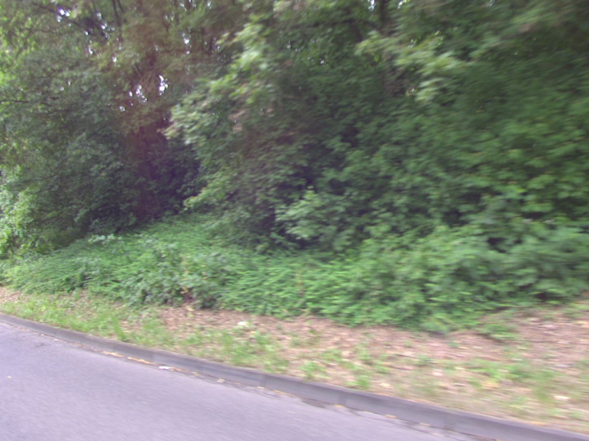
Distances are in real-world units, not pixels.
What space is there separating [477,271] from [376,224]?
1837mm

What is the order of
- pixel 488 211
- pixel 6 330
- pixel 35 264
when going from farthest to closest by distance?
1. pixel 35 264
2. pixel 6 330
3. pixel 488 211

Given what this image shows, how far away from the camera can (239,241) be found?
979 cm

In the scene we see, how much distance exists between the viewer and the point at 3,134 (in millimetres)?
14038

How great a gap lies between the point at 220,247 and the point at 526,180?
501cm

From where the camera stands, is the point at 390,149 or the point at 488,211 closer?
the point at 488,211

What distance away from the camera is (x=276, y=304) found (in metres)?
7.21

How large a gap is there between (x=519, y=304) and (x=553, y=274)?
1.57ft

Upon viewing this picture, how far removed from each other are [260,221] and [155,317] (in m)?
2.39

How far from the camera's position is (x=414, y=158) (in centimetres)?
813

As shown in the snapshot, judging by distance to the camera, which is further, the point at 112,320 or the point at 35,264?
the point at 35,264

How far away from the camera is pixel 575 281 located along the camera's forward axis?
18.2 ft

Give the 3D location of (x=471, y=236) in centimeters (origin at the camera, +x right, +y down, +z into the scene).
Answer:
(217, 19, 618)

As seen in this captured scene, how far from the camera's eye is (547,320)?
524cm

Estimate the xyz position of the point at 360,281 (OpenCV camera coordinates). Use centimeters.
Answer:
(83, 76, 633)

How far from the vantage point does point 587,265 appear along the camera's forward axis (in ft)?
18.5

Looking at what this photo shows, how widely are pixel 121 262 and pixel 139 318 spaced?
232 cm

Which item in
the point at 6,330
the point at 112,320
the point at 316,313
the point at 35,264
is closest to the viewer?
the point at 316,313

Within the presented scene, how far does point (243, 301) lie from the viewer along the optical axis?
24.8 ft

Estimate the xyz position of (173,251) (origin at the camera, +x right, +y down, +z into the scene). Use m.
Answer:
(-2.16, 0.54, 8.83)

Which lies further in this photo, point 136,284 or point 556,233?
point 136,284

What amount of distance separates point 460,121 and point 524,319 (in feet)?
9.71

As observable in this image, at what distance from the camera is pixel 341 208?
7.61 m
